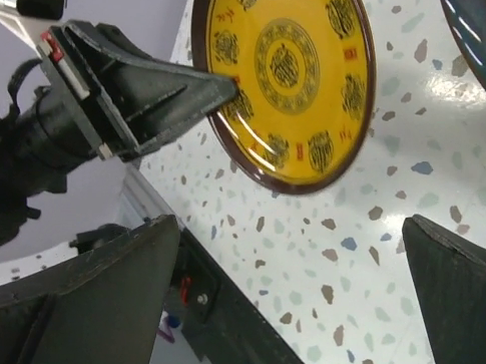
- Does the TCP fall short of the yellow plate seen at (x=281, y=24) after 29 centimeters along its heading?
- no
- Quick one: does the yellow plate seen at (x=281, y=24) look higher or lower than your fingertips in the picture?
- higher
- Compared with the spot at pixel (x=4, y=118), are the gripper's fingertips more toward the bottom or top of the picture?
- bottom
